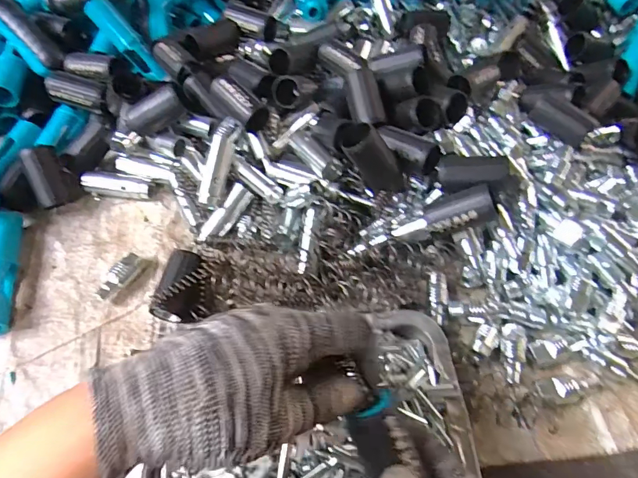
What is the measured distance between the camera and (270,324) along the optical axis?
8.45 inches

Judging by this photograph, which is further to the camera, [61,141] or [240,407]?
[61,141]

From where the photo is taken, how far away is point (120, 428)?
0.579 feet

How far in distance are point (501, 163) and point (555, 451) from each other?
249 mm

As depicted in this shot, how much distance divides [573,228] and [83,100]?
52.7 centimetres

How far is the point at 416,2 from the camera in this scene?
624mm

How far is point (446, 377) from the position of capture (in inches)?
14.16

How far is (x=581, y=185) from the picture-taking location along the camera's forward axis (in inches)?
17.79

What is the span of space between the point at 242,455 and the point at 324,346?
61 mm

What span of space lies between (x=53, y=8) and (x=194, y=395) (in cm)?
57.0

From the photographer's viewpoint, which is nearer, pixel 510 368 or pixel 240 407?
pixel 240 407

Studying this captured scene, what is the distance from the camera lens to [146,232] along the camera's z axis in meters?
0.462

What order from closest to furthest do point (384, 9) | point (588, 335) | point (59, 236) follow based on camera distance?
point (588, 335) < point (59, 236) < point (384, 9)

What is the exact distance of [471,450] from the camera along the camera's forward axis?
1.095 ft

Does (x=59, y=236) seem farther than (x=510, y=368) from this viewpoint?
Yes

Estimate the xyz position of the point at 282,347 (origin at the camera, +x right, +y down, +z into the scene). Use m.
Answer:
(-0.017, 0.052, 0.207)

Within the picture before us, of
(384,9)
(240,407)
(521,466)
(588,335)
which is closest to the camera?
(240,407)

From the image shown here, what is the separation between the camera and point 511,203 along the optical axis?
42.1 centimetres

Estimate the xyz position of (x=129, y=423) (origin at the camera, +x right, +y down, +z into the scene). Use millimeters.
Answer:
(-77, 76, 179)

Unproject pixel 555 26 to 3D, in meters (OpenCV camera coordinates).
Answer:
(0.313, -0.282, 0.572)

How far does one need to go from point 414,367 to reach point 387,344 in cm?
2.9

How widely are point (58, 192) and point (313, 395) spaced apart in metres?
0.383

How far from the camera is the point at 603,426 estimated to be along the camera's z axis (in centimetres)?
36.0
